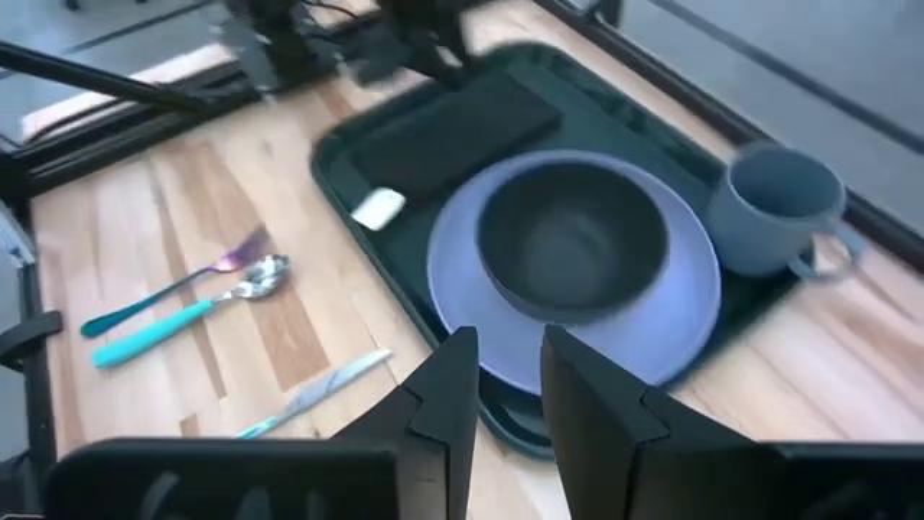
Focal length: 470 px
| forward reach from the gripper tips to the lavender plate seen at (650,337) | 249mm |
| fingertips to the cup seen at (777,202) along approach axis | 307mm |
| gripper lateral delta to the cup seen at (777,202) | 265mm to the right |
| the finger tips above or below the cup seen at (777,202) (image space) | below |
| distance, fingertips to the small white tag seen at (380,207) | 397mm |
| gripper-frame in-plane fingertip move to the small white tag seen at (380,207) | 97mm to the left, 60mm down |
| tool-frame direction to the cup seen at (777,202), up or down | down |
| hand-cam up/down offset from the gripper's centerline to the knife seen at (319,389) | 188mm down |
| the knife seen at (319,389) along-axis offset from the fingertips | 246mm |
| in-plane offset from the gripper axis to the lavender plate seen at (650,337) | 145mm to the right, 139mm down |
